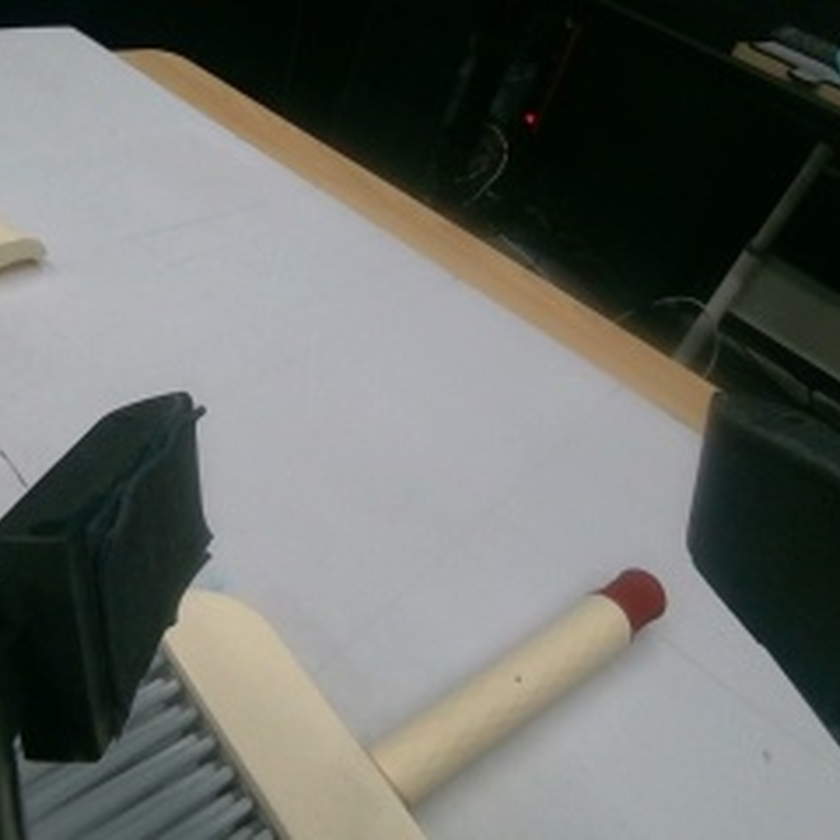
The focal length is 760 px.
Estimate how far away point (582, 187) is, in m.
1.883
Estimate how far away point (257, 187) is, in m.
0.490
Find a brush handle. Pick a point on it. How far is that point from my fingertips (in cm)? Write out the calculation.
Where the fingertips would meet: at (447, 464), depth ≈ 11.2 cm
Brush handle: at (544, 666), depth ≈ 25.0 cm
Ahead = object depth − fingertip depth = 25.0 − 11.2 = 13.8 cm
Right of the fingertips ≈ 4.3 cm
Down from the fingertips ≈ 7.5 cm
Total distance = √(ahead² + right² + down²) = √(13.8² + 4.3² + 7.5²) = 16.3 cm
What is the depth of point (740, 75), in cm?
98.3
